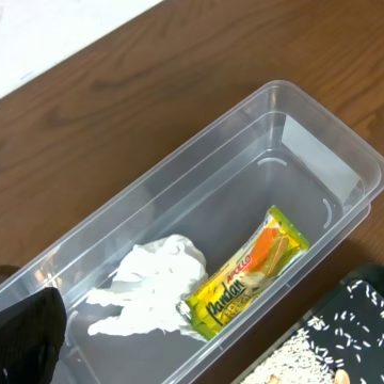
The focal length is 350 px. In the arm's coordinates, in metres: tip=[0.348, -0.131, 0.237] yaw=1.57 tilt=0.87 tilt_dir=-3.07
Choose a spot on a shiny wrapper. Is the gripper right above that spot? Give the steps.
Shiny wrapper: at (242, 278)
Where the gripper would land: (253, 342)
Gap right in the picture ≈ -0.008 m
Gap up in the picture ≈ 0.053 m
Picture right, in the arm's axes = (cos(yaw), sin(yaw)) = (cos(1.57), sin(1.57)) = (0.001, 1.000)
Picture up, in the arm's axes = (-sin(yaw), cos(yaw)) = (-1.000, 0.001)
Move = gap right · picture right + gap up · picture up = -0.008 · (0.001, 1.000) + 0.053 · (-1.000, 0.001) = (-0.053, -0.008) m
Target = tip + move = (0.348, -0.131) + (-0.053, -0.008) = (0.295, -0.139) m
Length of the move = √((-0.053)² + (-0.008)²) = 0.054 m
Lined up (within 0.02 m)? 0.054 ≥ 0.02, so no
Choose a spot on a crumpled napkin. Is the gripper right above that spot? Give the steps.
Crumpled napkin: at (151, 282)
Where the gripper would land: (253, 342)
Gap right in the picture ≈ -0.091 m
Gap up in the picture ≈ 0.050 m
Picture right, in the arm's axes = (cos(yaw), sin(yaw)) = (cos(1.57), sin(1.57)) = (0.001, 1.000)
Picture up, in the arm's axes = (-sin(yaw), cos(yaw)) = (-1.000, 0.001)
Move = gap right · picture right + gap up · picture up = -0.091 · (0.001, 1.000) + 0.050 · (-1.000, 0.001) = (-0.050, -0.091) m
Target = tip + move = (0.348, -0.131) + (-0.050, -0.091) = (0.298, -0.222) m
Length of the move = √((-0.050)² + (-0.091)²) = 0.104 m
Lined up (within 0.02 m)? 0.104 ≥ 0.02, so no
